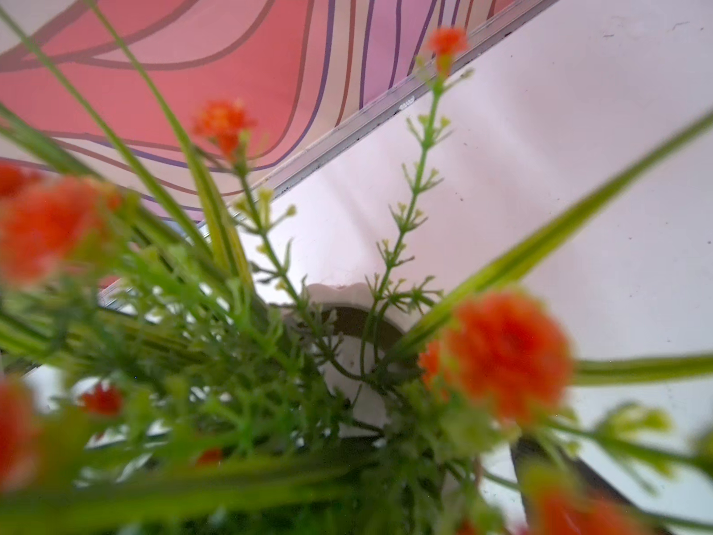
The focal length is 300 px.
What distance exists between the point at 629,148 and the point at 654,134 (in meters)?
0.015

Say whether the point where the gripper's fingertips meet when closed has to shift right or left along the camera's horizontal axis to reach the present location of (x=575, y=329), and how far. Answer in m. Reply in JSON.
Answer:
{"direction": "right", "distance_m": 0.112}

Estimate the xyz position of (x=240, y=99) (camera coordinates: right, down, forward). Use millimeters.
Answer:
(-73, -99, 188)

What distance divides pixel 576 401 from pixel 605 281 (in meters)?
0.060

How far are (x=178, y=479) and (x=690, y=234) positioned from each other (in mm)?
235

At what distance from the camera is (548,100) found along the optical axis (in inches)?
7.09

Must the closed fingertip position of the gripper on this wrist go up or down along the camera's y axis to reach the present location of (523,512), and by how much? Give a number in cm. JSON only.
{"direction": "down", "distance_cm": 6.1}

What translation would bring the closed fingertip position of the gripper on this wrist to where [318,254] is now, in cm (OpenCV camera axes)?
(-2.5, -5.7, 9.3)

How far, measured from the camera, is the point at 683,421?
13.9 cm

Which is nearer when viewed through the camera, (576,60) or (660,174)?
(660,174)

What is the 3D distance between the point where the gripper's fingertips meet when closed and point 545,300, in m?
0.123

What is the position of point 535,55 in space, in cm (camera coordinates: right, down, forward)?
(11.4, -12.6, 18.7)

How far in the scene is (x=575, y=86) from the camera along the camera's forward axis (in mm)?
179

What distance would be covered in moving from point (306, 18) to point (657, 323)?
242mm

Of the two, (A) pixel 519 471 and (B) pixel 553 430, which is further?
(B) pixel 553 430

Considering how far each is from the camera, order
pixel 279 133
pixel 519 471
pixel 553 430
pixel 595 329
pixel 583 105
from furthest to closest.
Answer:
pixel 279 133 > pixel 583 105 > pixel 595 329 > pixel 553 430 > pixel 519 471

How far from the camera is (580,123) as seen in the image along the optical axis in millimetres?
174

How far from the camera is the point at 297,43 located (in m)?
0.179

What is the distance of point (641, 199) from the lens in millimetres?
160

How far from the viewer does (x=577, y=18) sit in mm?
187

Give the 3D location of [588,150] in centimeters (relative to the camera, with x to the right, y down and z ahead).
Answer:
(13.5, -6.4, 17.0)

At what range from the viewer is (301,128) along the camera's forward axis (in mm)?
228

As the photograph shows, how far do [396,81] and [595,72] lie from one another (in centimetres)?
12.9

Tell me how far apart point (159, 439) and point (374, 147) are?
7.04 inches

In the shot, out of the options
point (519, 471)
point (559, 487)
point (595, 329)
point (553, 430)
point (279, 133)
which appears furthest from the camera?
point (279, 133)

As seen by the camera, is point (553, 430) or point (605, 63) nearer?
point (553, 430)

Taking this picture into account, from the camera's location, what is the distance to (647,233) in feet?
0.514
